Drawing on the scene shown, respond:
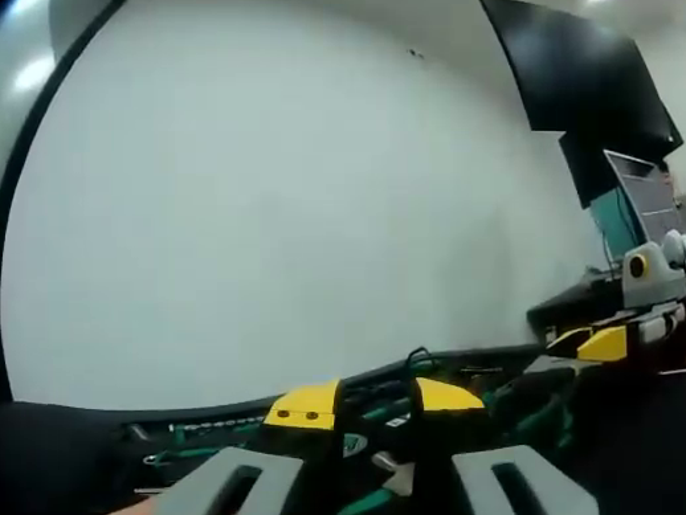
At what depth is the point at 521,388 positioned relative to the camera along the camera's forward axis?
9.15 inches

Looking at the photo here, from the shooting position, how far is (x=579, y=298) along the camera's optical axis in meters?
0.866

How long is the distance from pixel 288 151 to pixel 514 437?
2.607 ft

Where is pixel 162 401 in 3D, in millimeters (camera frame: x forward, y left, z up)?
(448, 395, -303)

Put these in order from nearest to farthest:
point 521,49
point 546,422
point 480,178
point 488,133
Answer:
point 546,422 → point 521,49 → point 480,178 → point 488,133

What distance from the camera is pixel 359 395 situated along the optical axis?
38.5cm

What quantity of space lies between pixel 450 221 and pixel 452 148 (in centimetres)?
37.8

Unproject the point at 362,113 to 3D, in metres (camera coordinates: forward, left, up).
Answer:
(0.925, -0.060, 0.526)

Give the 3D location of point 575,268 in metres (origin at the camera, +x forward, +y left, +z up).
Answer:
(1.477, -1.631, -0.076)

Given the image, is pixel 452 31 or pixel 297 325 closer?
pixel 297 325

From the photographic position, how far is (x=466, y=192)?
41.43 inches

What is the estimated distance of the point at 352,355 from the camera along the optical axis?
679 millimetres

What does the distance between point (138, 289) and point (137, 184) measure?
252 mm

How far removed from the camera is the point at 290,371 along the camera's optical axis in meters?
0.600

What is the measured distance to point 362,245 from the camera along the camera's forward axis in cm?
77.4

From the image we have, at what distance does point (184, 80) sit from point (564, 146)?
4.964 feet

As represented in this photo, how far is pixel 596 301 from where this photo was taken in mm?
760

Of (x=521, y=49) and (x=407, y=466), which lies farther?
(x=521, y=49)

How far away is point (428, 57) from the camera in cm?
131.5

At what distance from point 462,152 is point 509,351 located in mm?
999

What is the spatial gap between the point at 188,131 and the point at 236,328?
1.739ft

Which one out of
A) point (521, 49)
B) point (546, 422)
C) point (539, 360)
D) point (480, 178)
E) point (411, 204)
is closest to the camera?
point (546, 422)

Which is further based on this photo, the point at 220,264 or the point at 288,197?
the point at 288,197
